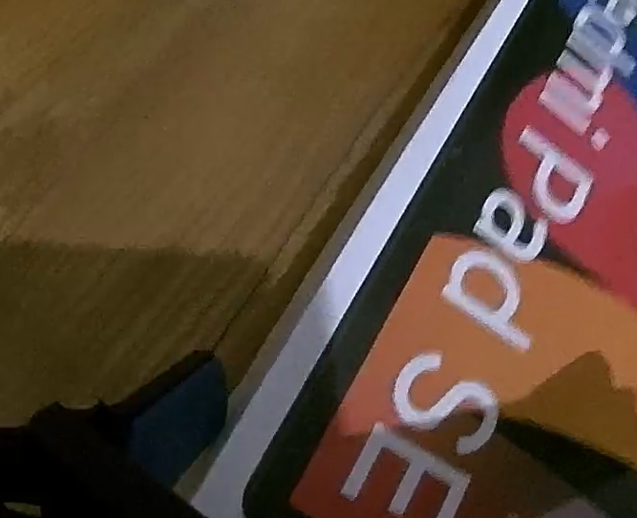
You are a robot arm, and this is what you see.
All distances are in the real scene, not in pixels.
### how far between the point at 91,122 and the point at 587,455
approx. 6.6 inches

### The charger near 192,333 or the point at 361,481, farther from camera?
charger not found

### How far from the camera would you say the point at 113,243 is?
approx. 7.8 inches

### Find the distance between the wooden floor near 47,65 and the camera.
approx. 8.2 inches

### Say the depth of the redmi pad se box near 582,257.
approx. 7.5 inches

